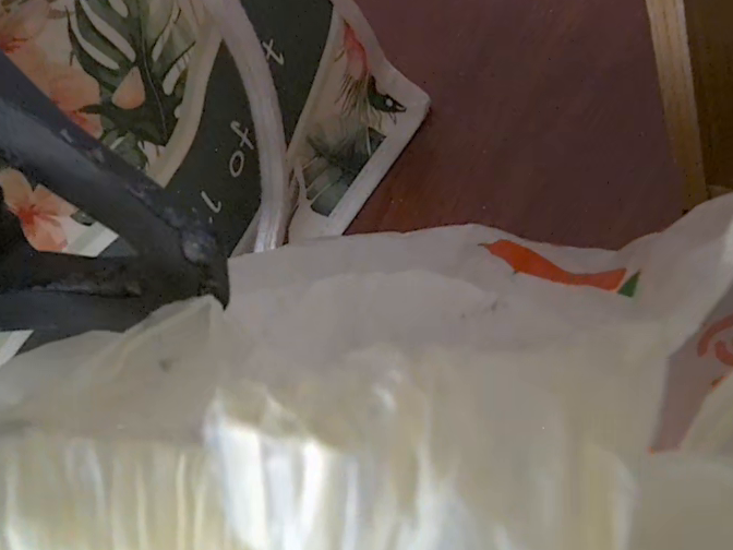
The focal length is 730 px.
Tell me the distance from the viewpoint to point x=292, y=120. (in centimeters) Looks like 34.8 cm.
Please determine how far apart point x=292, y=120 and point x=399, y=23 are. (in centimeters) 16.2 cm or so.
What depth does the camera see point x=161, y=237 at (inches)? Point x=161, y=237 sits about 4.5 in away.
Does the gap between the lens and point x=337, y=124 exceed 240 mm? yes
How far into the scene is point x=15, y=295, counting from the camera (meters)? 0.136 m or so.
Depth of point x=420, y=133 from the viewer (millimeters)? 429 mm or so.
